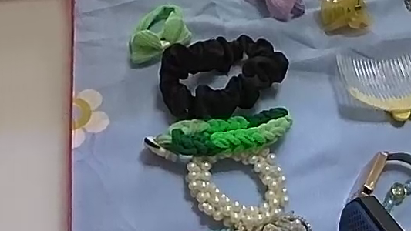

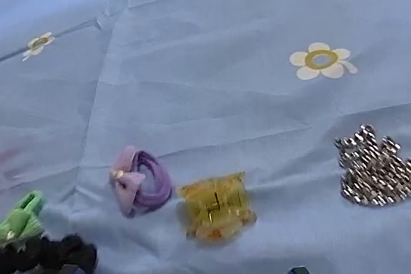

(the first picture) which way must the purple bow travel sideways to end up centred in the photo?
Left.
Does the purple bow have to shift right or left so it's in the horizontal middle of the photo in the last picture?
Right.
